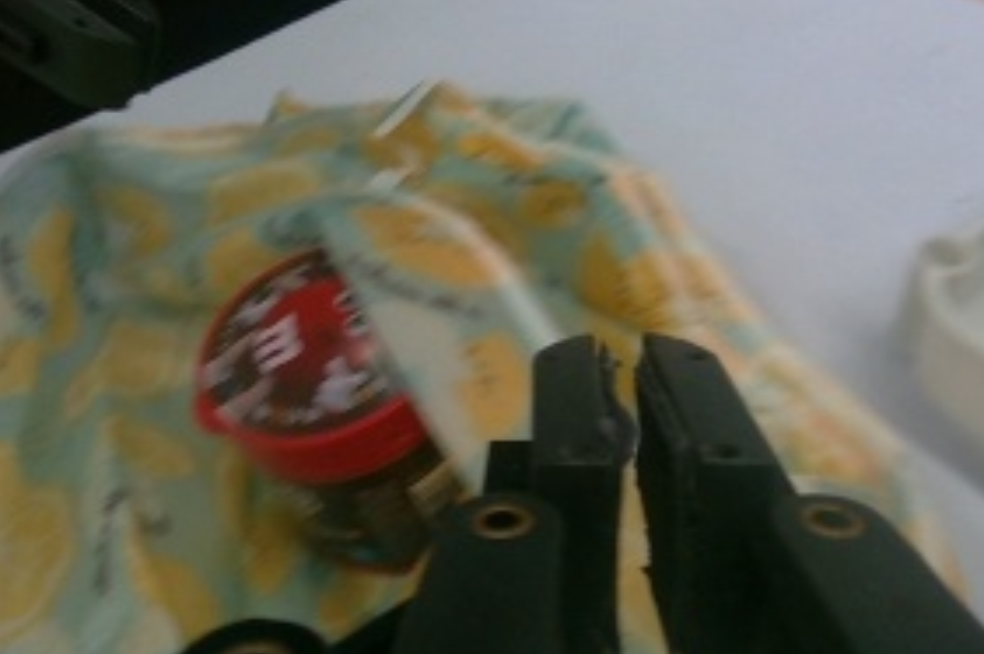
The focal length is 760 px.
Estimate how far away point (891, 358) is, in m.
0.247
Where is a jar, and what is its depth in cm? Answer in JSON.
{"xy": [302, 396], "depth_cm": 17.3}
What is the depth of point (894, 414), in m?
0.235
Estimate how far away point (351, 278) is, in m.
0.188
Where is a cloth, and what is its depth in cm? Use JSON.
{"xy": [54, 428], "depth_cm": 24.2}
